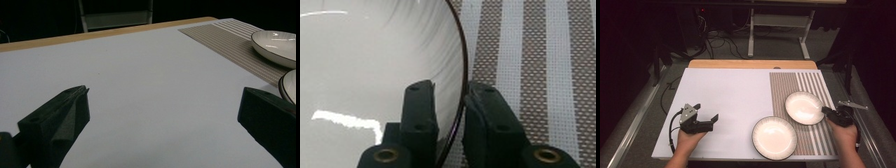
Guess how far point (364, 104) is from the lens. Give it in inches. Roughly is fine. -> 6 in.
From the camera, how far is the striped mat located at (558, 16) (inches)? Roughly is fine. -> 6 in.
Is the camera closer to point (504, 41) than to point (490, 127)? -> No.
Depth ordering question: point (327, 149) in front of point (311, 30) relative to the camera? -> Yes.
